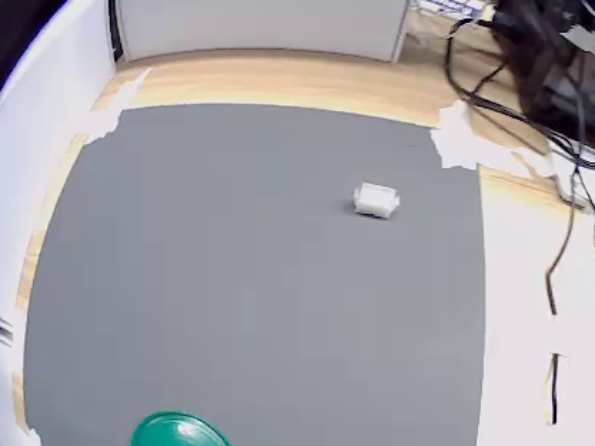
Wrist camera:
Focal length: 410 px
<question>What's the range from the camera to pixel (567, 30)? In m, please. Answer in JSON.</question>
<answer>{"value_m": 0.225}</answer>
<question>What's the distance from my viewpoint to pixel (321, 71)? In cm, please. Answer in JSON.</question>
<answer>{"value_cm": 37.4}</answer>
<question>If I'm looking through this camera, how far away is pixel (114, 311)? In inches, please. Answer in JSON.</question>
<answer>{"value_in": 10.2}</answer>
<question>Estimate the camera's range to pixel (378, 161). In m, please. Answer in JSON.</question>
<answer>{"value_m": 0.317}</answer>
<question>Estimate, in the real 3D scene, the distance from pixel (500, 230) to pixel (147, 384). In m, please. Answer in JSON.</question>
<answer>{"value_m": 0.290}</answer>
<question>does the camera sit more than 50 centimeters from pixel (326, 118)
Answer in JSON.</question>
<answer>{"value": false}</answer>
